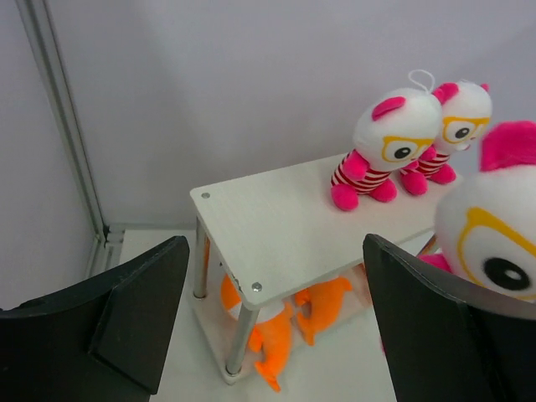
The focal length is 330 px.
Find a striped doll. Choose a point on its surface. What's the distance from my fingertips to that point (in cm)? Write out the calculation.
Where the fingertips would meet: pixel (274, 243), depth: about 14.9 cm
Striped doll: pixel (399, 127), depth: about 39.1 cm
Ahead = object depth - fingertip depth = 39.1 - 14.9 = 24.2 cm
Right of the fingertips: about 15.1 cm
Down from the fingertips: about -10.8 cm
Total distance = sqrt(ahead^2 + right^2 + down^2) = sqrt(24.2^2 + 15.1^2 + (-10.8)^2) = 30.5 cm
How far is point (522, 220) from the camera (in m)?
0.167
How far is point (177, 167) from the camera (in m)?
0.749
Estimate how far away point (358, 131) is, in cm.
41.6
